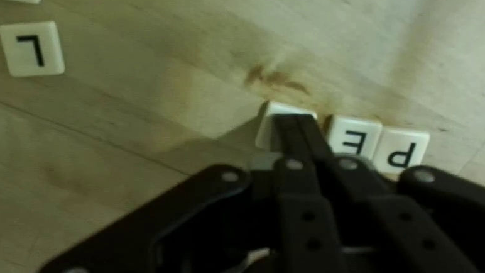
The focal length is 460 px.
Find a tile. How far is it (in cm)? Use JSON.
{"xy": [30, 39], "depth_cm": 15.8}
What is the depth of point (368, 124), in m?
0.170
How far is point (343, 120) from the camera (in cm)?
16.9
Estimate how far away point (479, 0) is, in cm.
15.5
